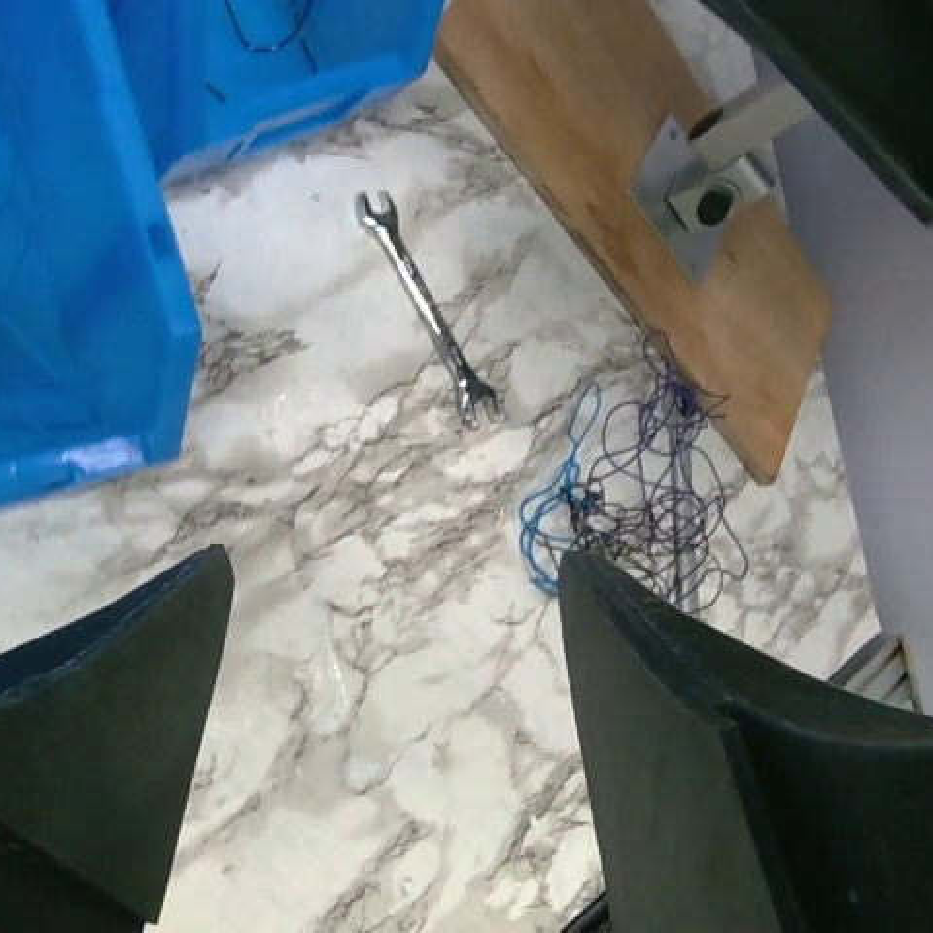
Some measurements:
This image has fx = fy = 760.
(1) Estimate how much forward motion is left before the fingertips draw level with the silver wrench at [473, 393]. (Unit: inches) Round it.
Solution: 10 in.
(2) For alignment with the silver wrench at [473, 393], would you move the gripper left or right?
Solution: Right.
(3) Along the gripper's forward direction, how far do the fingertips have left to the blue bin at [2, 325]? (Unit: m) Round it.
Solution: 0.16 m.
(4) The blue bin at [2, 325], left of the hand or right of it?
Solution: Left.
